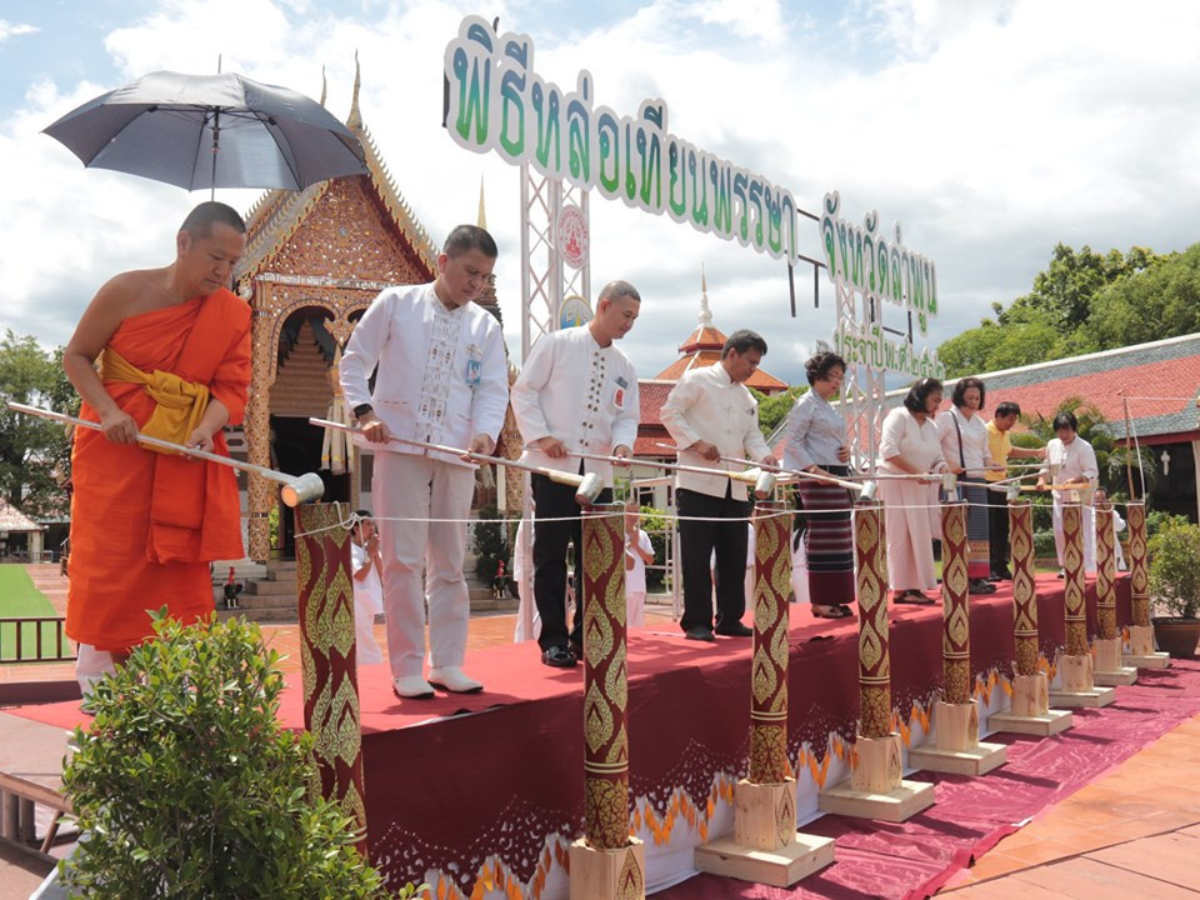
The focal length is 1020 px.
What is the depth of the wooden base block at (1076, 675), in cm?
719.5
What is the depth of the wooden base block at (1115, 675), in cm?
795.7
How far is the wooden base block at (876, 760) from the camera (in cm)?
459.4
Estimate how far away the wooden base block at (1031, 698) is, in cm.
628.5
